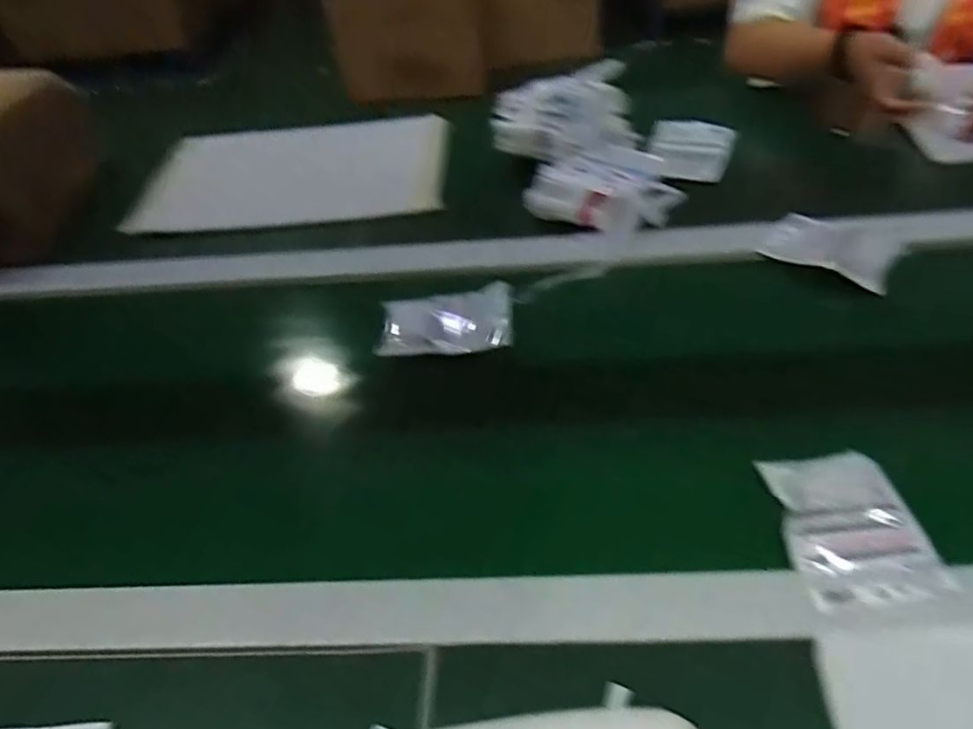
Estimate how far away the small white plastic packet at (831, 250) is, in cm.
71.8
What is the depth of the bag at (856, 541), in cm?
49.1
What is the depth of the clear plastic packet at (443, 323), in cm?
68.0
